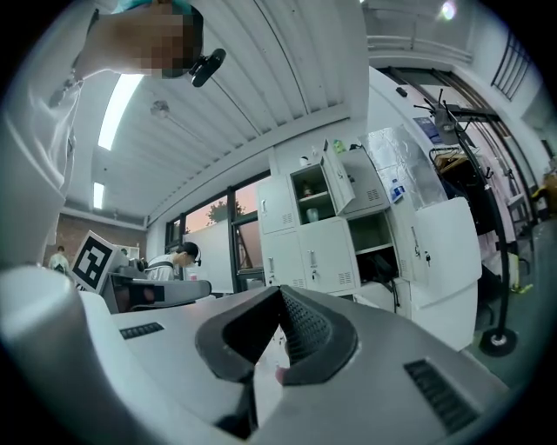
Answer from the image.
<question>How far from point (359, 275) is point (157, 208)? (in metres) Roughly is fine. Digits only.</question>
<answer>4.4</answer>
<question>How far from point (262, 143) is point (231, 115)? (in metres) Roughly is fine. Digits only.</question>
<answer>0.6</answer>
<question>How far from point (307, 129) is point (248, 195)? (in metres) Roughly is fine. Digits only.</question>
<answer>1.3</answer>
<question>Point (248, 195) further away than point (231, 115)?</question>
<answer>yes</answer>
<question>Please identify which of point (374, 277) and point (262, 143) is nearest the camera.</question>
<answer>point (374, 277)</answer>
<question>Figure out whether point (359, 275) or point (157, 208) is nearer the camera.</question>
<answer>point (359, 275)</answer>
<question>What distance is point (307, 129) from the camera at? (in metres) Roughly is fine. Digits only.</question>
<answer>1.5</answer>
